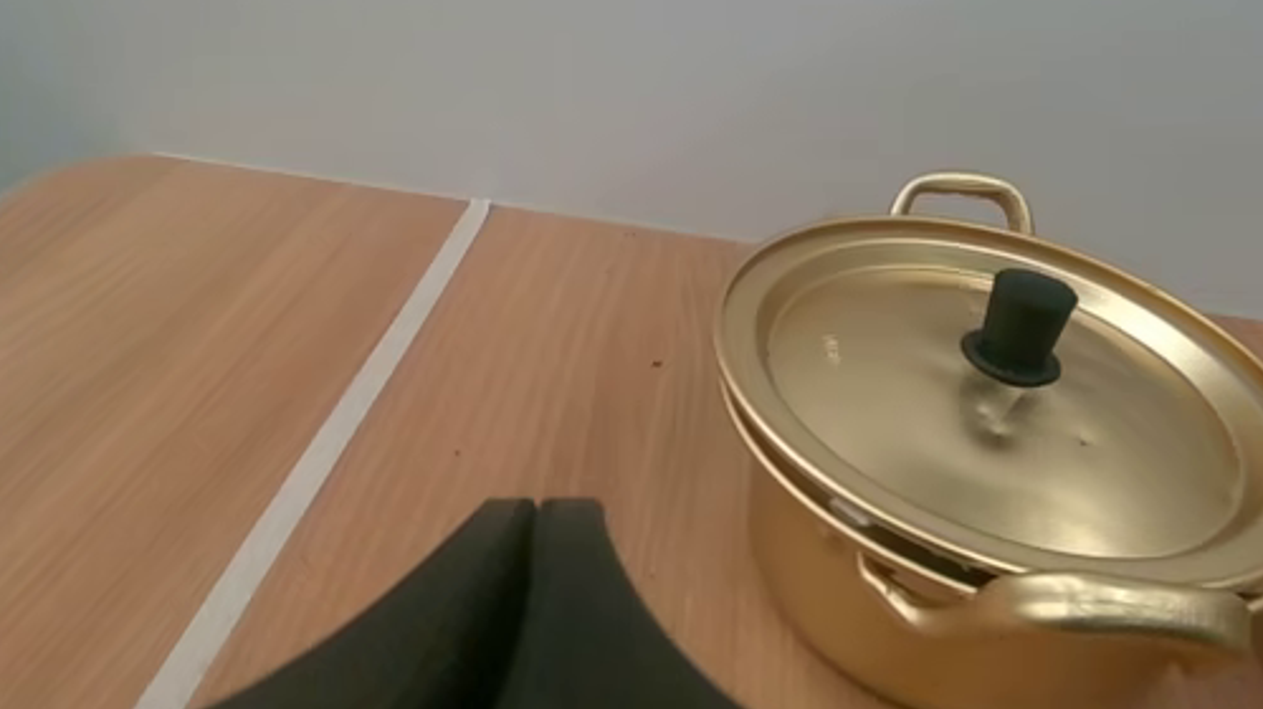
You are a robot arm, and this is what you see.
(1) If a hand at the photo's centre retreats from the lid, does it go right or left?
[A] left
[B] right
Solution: A
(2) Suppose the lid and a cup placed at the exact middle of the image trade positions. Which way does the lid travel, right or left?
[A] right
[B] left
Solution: B
